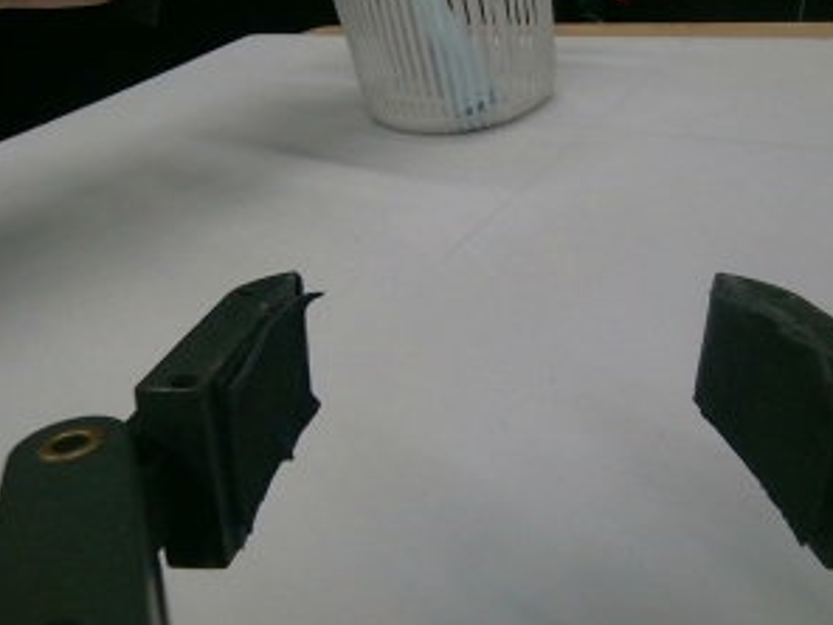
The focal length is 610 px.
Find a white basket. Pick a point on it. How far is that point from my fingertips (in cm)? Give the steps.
Where the fingertips would meet: at (503, 333), depth: about 11.2 cm
White basket: at (448, 26), depth: about 31.7 cm
Ahead = object depth - fingertip depth = 31.7 - 11.2 = 20.5 cm
Right of the fingertips: about -1.2 cm
Down from the fingertips: about -14.7 cm
Distance = sqrt(ahead^2 + right^2 + down^2) = sqrt(20.5^2 + (-1.2)^2 + (-14.7)^2) = 25.3 cm
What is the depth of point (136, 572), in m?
0.05
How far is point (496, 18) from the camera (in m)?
0.32
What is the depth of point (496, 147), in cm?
33.6
